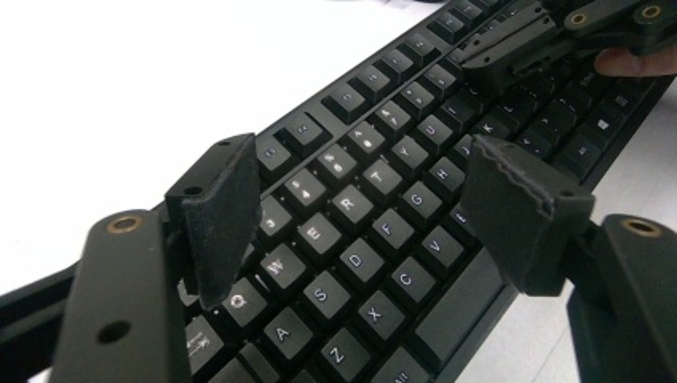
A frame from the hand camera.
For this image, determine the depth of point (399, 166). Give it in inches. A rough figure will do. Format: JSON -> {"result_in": 6}
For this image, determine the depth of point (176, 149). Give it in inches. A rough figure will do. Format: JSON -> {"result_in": 7}
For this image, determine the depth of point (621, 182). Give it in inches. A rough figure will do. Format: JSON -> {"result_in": 7}
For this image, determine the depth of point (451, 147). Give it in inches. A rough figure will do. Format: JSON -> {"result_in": 7}
